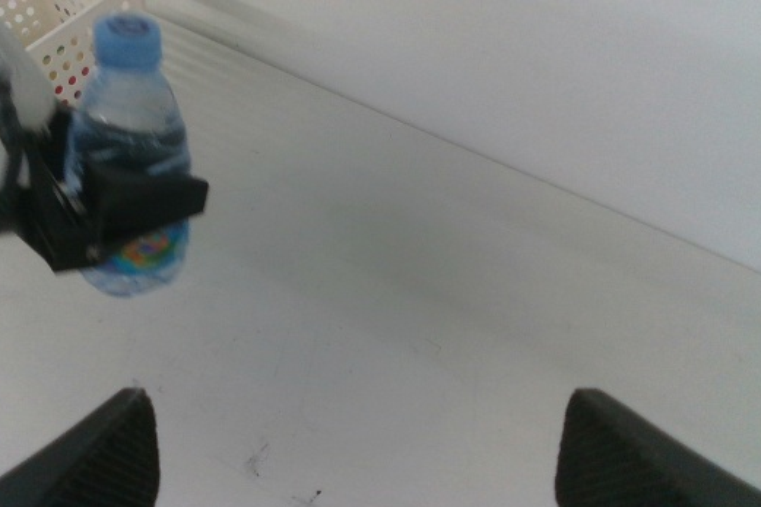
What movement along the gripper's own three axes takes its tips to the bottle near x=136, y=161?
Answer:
Left: 9.8 cm, up: 0.8 cm, forward: 22.1 cm
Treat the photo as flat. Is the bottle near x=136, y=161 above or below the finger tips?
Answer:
Above
